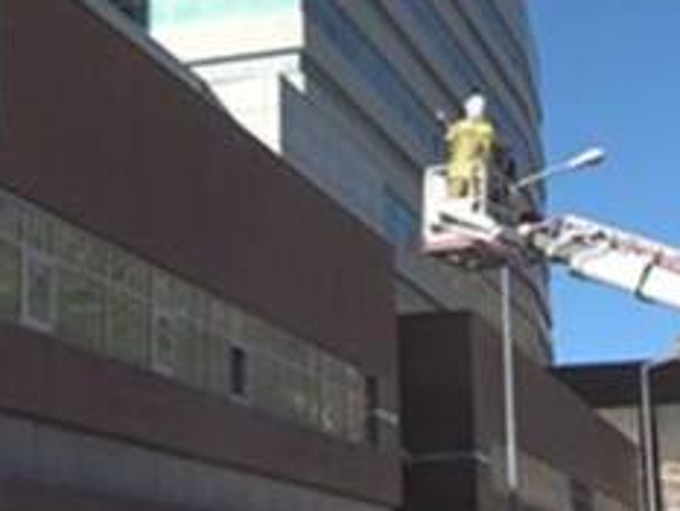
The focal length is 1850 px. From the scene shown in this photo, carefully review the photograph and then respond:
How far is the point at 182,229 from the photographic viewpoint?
29.8 metres

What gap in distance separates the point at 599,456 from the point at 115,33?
4061 cm

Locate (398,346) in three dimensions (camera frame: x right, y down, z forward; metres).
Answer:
(1.39, 2.16, 44.33)

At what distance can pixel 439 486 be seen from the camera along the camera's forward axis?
4469cm

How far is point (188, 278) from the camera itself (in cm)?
2989

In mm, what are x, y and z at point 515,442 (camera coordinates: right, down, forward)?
(4262, 4549, 45140)

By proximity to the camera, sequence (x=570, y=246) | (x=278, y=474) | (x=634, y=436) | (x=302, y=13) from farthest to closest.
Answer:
(x=634, y=436) > (x=302, y=13) > (x=278, y=474) > (x=570, y=246)

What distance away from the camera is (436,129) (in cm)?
6884

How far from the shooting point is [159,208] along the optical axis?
2894 cm

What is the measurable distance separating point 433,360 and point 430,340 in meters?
0.55

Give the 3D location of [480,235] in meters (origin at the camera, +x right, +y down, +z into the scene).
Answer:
(1.73, -0.25, 22.89)

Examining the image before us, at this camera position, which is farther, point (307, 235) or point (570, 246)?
point (307, 235)

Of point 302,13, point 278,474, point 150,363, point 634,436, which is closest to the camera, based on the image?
point 150,363

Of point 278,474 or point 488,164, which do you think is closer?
point 488,164

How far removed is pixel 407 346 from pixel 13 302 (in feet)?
74.6

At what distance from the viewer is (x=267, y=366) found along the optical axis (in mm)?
33297

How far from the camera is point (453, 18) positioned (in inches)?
2914

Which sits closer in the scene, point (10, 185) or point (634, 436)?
point (10, 185)

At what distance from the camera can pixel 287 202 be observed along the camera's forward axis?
35077 millimetres

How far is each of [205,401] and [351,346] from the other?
341 inches

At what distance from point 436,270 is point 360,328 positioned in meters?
22.2

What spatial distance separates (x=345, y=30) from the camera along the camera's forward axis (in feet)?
192

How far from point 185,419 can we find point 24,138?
6463 mm
